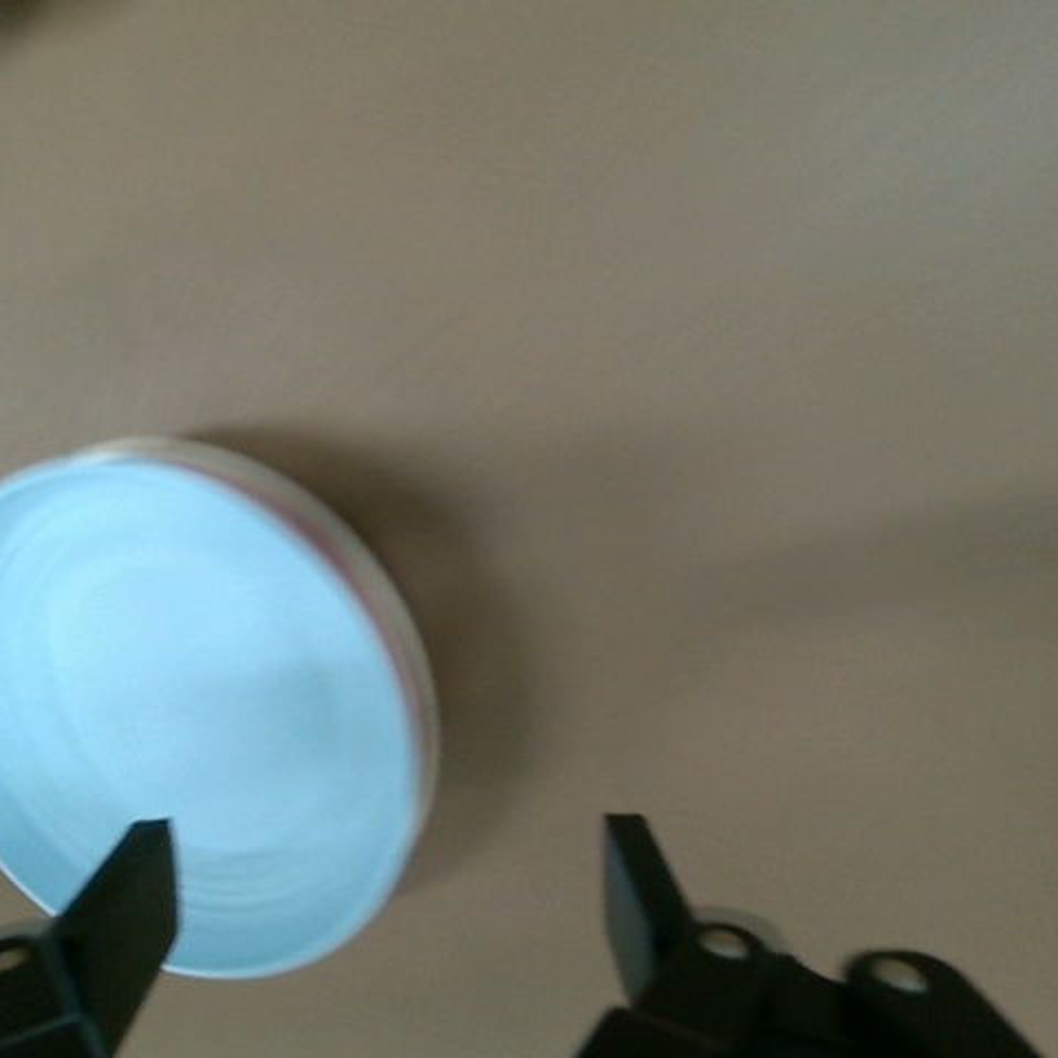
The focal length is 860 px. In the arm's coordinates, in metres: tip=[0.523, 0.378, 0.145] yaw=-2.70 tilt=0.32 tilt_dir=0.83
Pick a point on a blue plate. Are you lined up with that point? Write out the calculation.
Blue plate: pixel (155, 737)
Where the gripper would land: (526, 617)
Error right in the image ≈ -0.128 m
Error up in the image ≈ -0.046 m
Image right, in the arm's axes = (cos(yaw), sin(yaw)) = (cos(-2.70), sin(-2.70)) = (-0.904, -0.427)
Image up, in the arm's axes = (-sin(yaw), cos(yaw)) = (0.427, -0.904)
Move = error right × image right + error up × image up = -0.128 × (-0.904, -0.427) + (-0.046) × (0.427, -0.904) = (0.096, 0.096) m
New position = tip + move = (0.523, 0.378) + (0.096, 0.096) = (0.619, 0.474) m
Length of the move = √(0.096² + 0.096²) = 0.136 m
Lined up (within 0.02 m)? 0.136 ≥ 0.02, so no
